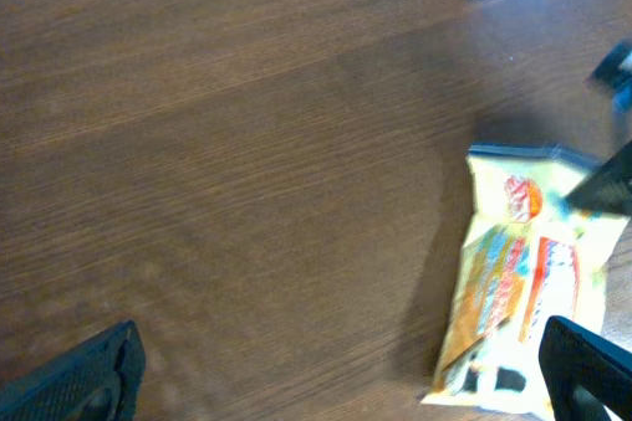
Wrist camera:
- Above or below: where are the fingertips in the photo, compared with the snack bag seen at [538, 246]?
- below
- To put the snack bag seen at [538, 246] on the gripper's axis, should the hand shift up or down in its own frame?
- down
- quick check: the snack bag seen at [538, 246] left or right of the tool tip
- right
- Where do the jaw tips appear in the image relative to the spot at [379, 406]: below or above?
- above
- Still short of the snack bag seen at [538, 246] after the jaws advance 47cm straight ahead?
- no
